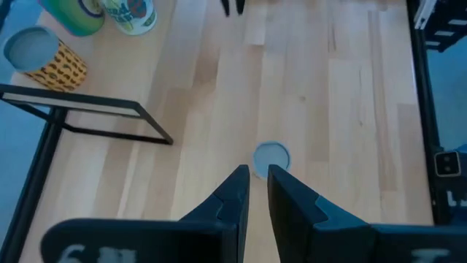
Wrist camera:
gripper centering move for the small cylindrical can at pixel (133, 14) (m; positive means left and down): [0.149, -0.100]
fingers to the small cylindrical can at pixel (133, 14) forward along the gripper's pointing direction (m): 0.257
